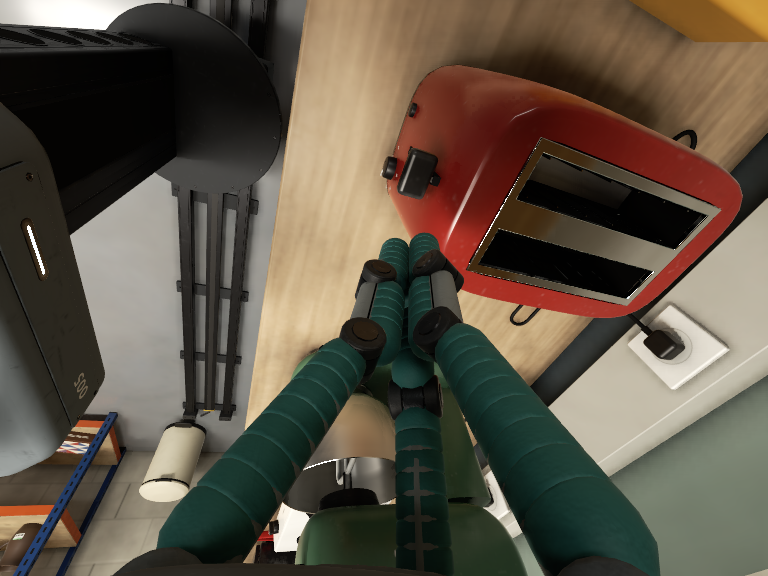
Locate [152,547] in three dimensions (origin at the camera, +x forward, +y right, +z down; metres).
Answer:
(1.816, -1.328, 1.488)

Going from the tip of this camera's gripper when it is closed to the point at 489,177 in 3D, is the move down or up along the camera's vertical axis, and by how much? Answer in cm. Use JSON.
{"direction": "up", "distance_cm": 6.1}

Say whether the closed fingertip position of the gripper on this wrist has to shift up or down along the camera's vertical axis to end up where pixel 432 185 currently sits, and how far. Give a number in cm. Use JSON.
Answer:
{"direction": "up", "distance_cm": 6.8}

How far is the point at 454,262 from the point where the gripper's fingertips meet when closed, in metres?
0.093

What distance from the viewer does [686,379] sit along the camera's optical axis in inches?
16.36

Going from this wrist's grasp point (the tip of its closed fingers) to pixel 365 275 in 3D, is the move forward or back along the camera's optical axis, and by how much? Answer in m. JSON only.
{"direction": "back", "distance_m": 0.034}

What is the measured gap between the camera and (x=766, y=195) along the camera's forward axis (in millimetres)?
416

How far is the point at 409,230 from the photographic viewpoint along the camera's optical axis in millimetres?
292

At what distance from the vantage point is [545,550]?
0.140ft

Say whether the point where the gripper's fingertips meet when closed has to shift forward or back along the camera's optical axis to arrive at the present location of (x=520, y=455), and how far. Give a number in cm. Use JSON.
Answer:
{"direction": "back", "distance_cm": 11.4}

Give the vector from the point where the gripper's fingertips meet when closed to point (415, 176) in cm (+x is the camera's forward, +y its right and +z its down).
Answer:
(6.5, 0.9, -6.9)

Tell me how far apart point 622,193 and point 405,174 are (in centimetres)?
23.6

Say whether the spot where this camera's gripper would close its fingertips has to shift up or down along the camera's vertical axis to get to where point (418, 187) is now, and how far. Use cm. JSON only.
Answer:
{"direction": "up", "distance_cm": 6.2}

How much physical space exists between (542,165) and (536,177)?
0.036 feet

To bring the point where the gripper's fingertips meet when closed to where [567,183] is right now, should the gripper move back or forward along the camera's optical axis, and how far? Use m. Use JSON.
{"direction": "forward", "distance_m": 0.133}

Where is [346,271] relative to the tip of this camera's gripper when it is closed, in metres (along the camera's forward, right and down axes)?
(0.303, -0.070, -0.012)

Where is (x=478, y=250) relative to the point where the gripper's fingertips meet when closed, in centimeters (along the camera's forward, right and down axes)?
(7.8, 5.9, -1.6)

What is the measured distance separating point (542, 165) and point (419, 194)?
0.426 ft

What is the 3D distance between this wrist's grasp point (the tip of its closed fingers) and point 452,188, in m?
0.090

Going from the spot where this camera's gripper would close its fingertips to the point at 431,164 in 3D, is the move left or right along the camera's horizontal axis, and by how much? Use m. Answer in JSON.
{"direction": "right", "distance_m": 0.020}
